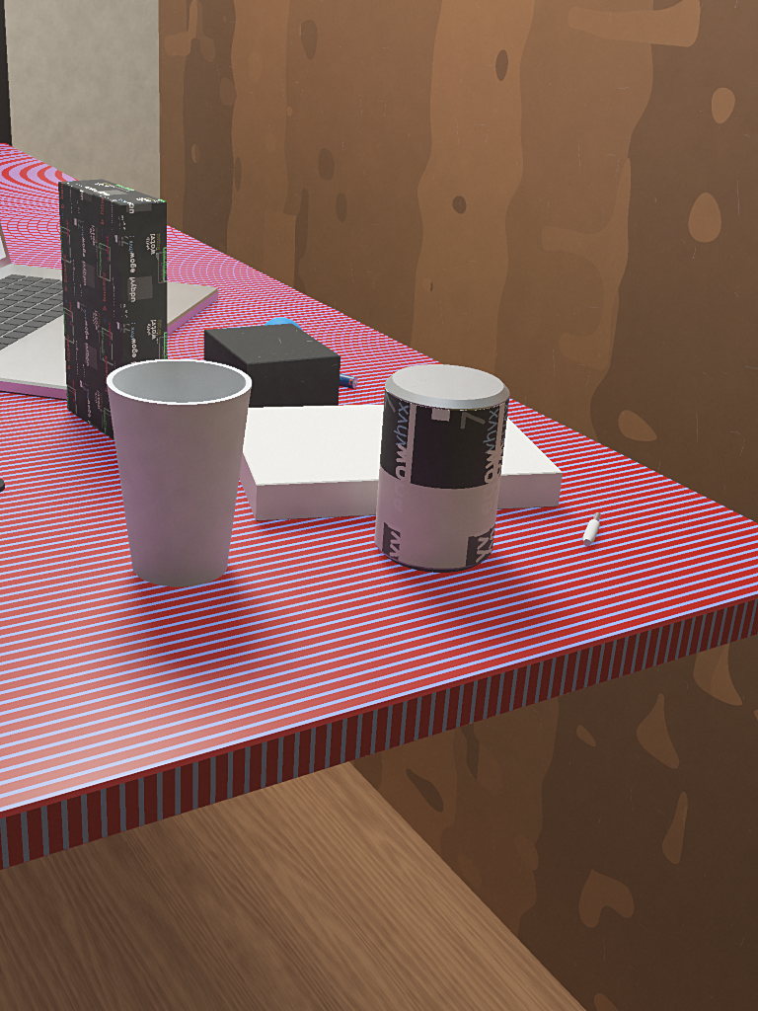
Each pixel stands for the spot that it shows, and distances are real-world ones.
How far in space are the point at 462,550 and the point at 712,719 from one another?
0.706 metres

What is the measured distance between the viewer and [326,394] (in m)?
0.987

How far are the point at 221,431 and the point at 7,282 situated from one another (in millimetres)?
677

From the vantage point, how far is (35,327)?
1.114 m

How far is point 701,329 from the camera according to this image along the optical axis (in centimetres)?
125.5

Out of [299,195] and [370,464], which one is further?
[299,195]

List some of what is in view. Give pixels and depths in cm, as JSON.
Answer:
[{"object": "cup", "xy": [179, 464], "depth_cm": 66.5}, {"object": "box", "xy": [277, 364], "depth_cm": 95.6}]

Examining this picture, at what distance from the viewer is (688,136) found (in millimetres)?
1228

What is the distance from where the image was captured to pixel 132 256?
0.842 metres

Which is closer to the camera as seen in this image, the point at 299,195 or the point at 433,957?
the point at 433,957

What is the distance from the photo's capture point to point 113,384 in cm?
68.3

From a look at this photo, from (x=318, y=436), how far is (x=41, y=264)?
657 millimetres

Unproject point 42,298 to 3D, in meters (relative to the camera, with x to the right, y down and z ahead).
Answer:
(-0.328, -0.202, 1.202)

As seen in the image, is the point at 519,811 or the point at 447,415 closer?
the point at 447,415

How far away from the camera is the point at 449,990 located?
1640mm

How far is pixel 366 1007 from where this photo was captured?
1.604 metres

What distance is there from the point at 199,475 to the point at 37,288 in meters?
0.646

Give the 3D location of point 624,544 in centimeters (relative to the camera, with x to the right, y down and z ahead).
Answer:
(15.9, 2.5, 79.6)
